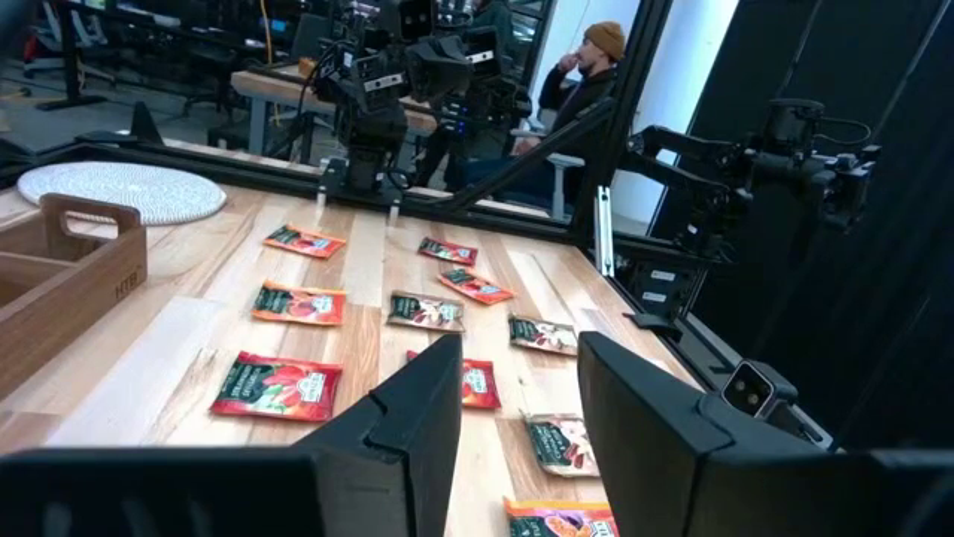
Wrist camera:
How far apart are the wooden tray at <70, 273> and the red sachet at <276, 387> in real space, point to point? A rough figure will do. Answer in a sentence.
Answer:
A string stretched from the wooden tray at <70, 273> to the red sachet at <276, 387> would measure 0.16 m.
